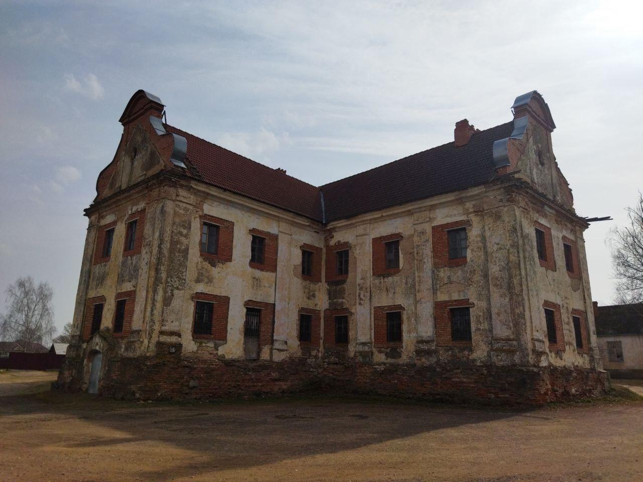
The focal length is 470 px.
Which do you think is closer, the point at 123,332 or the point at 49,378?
the point at 123,332

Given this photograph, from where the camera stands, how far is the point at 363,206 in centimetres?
2084

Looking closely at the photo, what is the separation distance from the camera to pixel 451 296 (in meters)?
16.8

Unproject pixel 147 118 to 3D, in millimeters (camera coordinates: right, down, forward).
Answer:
(-7033, -4957, 18875)

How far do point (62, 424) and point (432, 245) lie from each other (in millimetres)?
13011

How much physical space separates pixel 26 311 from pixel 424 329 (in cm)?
5280

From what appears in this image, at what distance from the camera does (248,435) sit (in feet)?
32.9

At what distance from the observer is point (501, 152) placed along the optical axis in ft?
53.8

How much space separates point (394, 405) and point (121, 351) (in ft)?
31.4

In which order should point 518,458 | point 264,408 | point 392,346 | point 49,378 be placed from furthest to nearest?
point 49,378 → point 392,346 → point 264,408 → point 518,458

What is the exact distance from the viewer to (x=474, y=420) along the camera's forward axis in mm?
12211

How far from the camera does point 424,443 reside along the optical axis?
920 cm

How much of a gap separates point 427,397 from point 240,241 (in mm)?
9051

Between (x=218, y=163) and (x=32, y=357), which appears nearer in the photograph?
(x=218, y=163)

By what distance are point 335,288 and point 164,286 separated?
772 cm

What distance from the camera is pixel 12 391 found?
64.1ft

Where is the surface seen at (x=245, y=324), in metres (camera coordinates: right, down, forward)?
(-2.91, 3.20, 17.94)

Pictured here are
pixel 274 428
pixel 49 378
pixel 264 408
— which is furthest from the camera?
pixel 49 378

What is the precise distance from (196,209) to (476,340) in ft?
35.9

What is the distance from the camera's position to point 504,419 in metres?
12.4

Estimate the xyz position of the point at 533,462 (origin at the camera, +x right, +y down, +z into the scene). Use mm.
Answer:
(3383, 3535, 7441)

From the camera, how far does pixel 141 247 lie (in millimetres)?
16844

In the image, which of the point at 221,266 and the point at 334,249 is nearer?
the point at 221,266
